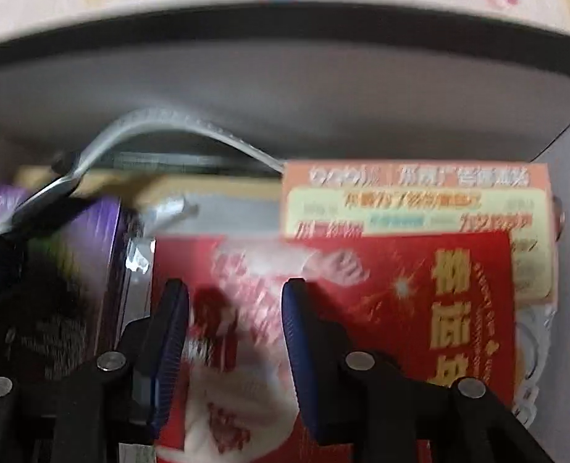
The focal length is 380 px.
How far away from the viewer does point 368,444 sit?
6.1 centimetres

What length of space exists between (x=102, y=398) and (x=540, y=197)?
0.153 m

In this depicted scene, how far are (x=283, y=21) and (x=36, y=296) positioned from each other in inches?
5.97

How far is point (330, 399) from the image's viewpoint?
3.03 inches

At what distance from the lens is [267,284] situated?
0.133 m

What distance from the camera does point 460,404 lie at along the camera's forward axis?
0.070m

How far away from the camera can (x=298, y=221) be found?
13.6cm

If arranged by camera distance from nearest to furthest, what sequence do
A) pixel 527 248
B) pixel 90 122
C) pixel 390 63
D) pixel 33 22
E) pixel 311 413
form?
1. pixel 311 413
2. pixel 390 63
3. pixel 527 248
4. pixel 90 122
5. pixel 33 22

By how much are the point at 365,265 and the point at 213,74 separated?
3.18 inches

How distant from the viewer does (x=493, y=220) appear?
0.408 feet

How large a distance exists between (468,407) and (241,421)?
8.3 cm

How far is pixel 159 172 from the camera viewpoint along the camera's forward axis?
16.6cm

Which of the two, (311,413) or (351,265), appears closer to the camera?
(311,413)

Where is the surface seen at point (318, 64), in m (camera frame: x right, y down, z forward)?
(0.011, -0.048, 0.103)

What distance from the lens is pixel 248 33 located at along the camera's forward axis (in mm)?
93

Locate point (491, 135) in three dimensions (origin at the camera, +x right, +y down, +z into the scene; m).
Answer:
(0.078, -0.033, 0.124)

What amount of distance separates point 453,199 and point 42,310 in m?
0.174

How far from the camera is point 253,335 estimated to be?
0.426 feet

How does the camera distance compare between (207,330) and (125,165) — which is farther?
(125,165)

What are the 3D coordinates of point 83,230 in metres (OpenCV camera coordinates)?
(-0.086, 0.001, 0.147)

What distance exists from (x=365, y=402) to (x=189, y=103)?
0.114 metres

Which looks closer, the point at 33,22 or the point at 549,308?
the point at 549,308

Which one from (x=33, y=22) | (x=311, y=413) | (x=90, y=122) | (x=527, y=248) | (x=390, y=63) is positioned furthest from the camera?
(x=33, y=22)
